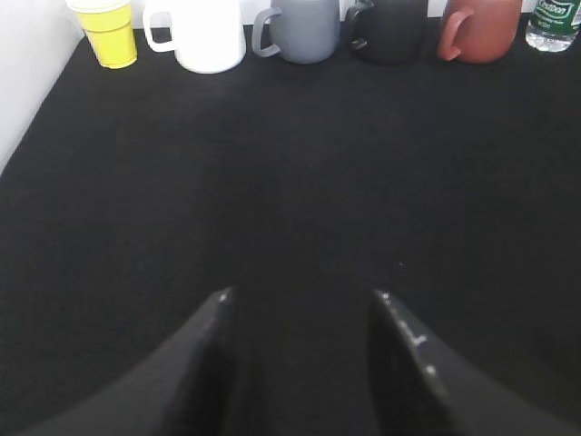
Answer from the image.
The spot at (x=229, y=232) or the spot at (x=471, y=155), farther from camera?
The spot at (x=471, y=155).

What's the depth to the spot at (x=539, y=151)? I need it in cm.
42.8cm.

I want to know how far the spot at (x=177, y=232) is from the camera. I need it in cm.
37.1cm.

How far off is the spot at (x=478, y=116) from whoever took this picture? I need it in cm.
46.8cm.

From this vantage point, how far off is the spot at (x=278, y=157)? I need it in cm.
43.2cm.

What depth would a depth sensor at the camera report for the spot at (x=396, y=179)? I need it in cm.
40.7cm.

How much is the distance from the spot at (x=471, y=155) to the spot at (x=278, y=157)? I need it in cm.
18.4cm.

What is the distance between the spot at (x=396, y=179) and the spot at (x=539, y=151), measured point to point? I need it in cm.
14.5cm.

